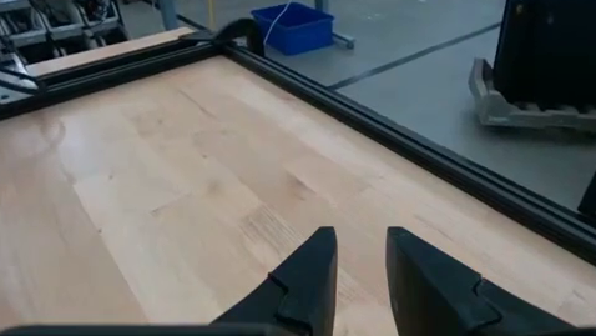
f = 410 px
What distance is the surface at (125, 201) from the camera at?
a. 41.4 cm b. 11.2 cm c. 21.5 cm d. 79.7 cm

a

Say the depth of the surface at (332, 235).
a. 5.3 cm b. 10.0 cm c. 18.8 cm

b

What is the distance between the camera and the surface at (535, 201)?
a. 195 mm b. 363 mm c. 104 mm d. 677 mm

b

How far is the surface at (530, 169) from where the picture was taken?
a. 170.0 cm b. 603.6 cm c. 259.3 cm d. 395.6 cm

a

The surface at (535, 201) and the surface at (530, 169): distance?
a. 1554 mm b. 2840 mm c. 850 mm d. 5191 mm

a

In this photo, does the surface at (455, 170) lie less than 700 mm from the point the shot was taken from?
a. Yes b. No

a

